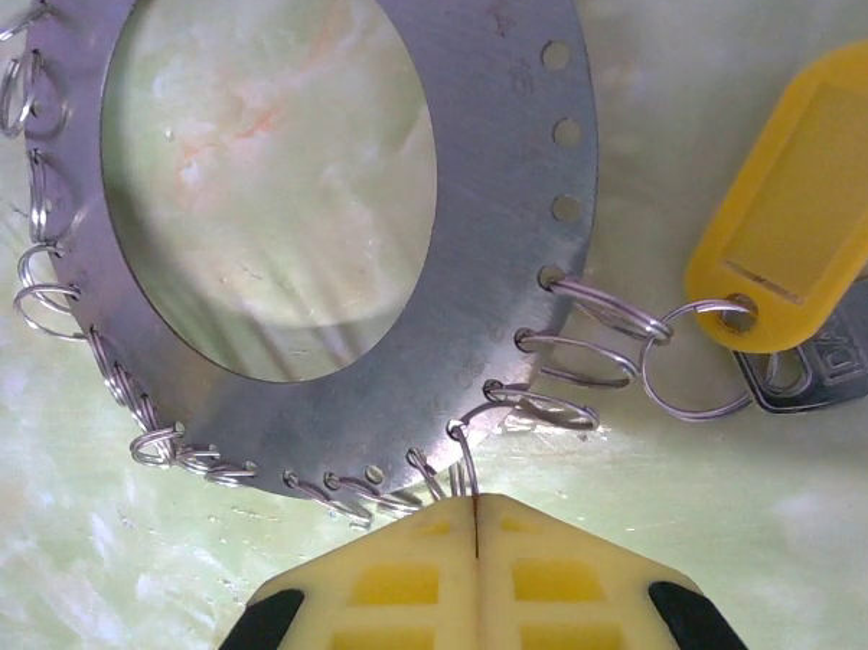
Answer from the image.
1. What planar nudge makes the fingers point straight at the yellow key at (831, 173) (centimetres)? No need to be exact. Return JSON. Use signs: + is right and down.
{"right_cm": 5, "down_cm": -6}
